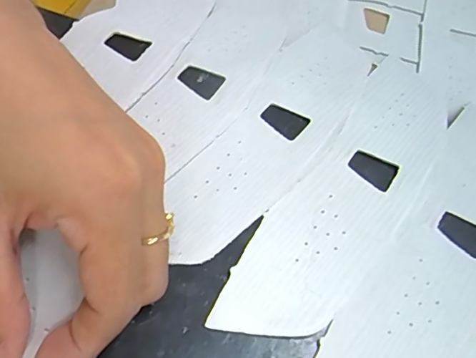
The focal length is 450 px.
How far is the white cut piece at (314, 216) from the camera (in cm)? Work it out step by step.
Opposite edges: (426, 82), (245, 333)
Physical size ~ 15.1 cm
Apparent size = sqrt((426 - 245)**2 + (333 - 82)**2) = 309 px
Distance = focal length * physical size / apparent size = 450 * 15.1 / 309 = 22.0 cm
